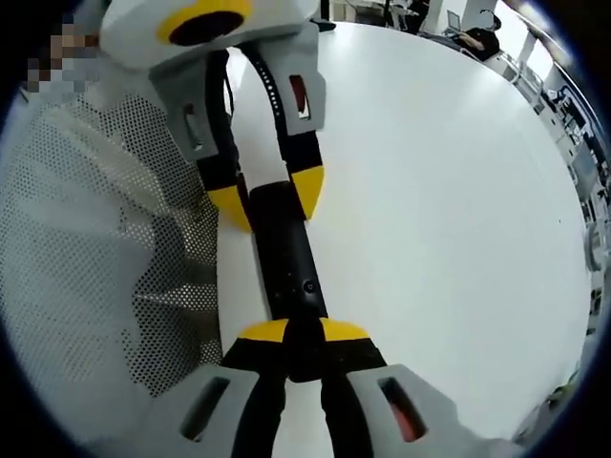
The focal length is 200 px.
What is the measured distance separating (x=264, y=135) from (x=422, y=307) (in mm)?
223

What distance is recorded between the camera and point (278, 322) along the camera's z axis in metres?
0.103

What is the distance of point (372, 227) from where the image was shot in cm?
15.9

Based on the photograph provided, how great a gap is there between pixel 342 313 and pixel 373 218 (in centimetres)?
8.1

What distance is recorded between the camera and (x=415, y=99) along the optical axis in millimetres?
212

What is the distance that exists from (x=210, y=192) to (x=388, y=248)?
139mm

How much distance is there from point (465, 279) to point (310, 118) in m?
0.186

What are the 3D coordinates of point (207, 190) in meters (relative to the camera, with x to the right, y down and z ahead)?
(-0.062, -0.026, 0.118)

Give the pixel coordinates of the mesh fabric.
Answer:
(86, 239)

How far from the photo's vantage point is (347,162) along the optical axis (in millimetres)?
180

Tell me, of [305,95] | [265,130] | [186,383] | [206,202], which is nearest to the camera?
[186,383]

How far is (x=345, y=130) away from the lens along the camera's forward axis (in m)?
0.193

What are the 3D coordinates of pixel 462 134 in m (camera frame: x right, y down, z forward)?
(0.222, -0.134, 0.192)

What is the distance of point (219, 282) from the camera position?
14.7cm

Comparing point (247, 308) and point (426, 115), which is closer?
point (247, 308)

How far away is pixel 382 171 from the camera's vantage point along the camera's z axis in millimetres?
176

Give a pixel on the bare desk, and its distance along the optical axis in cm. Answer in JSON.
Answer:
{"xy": [449, 210], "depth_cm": 16.0}

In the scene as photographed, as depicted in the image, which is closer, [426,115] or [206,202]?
[206,202]

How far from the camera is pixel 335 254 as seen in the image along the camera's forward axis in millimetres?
154
